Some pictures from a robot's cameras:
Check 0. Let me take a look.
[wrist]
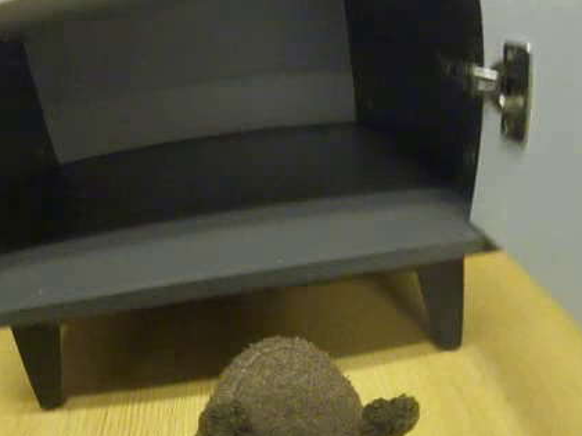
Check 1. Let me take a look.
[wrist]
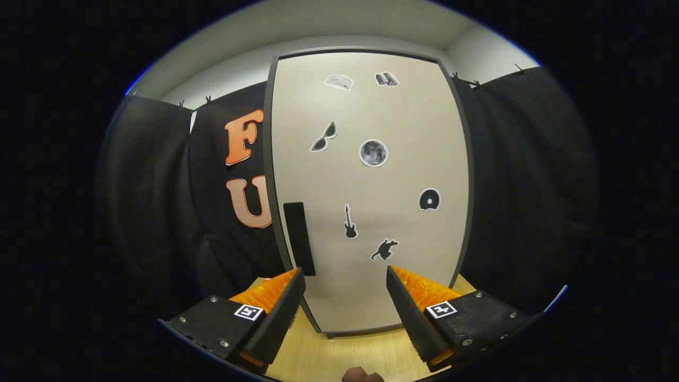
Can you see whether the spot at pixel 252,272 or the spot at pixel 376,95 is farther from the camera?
spot at pixel 252,272
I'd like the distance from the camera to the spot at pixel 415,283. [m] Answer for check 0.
0.399
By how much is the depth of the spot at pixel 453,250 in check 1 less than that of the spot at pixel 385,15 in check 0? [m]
0.058
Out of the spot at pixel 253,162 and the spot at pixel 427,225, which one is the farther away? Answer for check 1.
spot at pixel 253,162
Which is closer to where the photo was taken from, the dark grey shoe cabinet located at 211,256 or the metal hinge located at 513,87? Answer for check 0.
metal hinge
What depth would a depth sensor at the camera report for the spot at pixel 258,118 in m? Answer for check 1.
0.697
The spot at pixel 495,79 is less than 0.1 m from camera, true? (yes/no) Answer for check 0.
No.
